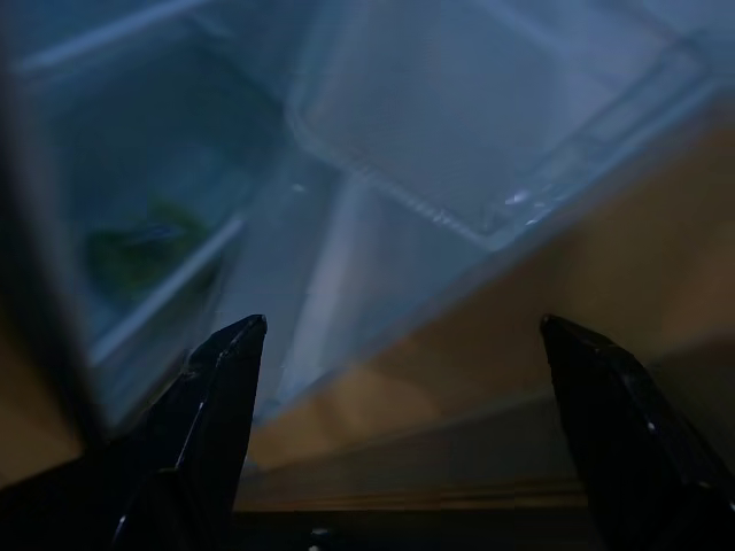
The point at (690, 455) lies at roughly 6.7 centimetres from the camera.
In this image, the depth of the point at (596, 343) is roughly 9.2 centimetres.
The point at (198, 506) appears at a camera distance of 6.3 centimetres.
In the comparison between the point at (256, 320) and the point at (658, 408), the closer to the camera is the point at (658, 408).
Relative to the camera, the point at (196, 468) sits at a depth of 6.5 centimetres.
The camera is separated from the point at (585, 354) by 9.0 centimetres.
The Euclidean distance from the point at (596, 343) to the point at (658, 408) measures 2.0 centimetres.
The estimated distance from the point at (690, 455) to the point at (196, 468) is 7.4 centimetres.
